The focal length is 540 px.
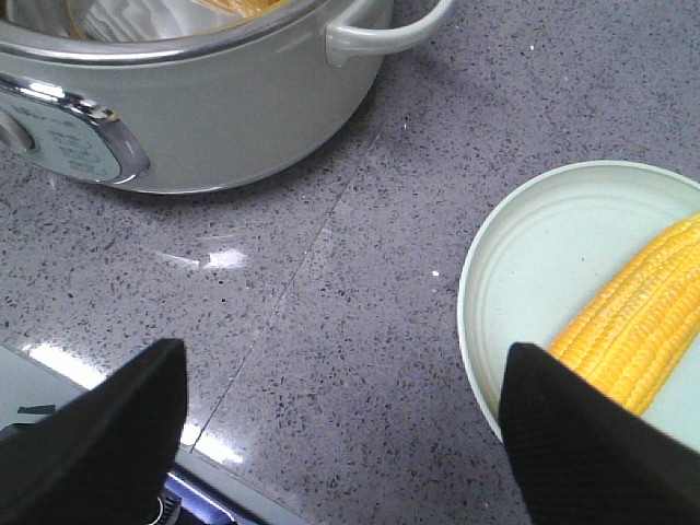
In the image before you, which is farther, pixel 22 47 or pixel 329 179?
pixel 329 179

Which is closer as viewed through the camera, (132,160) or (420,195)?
(132,160)

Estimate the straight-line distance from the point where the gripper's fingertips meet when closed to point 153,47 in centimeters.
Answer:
15.0

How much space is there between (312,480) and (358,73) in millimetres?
211

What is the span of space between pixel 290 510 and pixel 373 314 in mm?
110

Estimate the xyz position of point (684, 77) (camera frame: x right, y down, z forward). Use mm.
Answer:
(235, -119, 383)

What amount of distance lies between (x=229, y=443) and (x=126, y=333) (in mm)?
82

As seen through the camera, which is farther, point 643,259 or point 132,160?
point 643,259

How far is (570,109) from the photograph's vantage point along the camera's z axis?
36.6 cm

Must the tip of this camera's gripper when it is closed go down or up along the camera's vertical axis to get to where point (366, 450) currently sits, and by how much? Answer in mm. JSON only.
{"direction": "down", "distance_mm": 78}

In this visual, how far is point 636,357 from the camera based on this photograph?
265mm

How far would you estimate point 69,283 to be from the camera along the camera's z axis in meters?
0.30

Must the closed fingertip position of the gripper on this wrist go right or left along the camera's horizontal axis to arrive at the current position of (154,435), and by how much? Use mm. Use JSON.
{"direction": "left", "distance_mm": 35}

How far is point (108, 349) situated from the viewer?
0.29 metres

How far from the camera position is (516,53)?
0.38 metres

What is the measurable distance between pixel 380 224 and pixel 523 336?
104 millimetres

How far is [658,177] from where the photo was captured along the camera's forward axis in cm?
32.4

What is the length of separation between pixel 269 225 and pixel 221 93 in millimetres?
114

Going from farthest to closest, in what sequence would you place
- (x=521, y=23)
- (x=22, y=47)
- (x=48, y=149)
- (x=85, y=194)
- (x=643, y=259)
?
(x=521, y=23), (x=85, y=194), (x=643, y=259), (x=48, y=149), (x=22, y=47)

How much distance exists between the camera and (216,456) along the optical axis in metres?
0.28

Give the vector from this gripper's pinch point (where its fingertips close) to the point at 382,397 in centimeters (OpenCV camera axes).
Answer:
(1.8, 5.3, 17.7)

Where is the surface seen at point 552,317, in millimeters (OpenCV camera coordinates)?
(117, 41, 312)

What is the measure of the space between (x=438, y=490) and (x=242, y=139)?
0.668ft

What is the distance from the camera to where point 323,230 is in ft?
1.07

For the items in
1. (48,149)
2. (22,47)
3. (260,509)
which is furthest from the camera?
(260,509)

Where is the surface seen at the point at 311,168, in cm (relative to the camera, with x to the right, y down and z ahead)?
(-2.3, -4.8, 33.8)

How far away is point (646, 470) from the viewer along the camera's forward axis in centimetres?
7.2
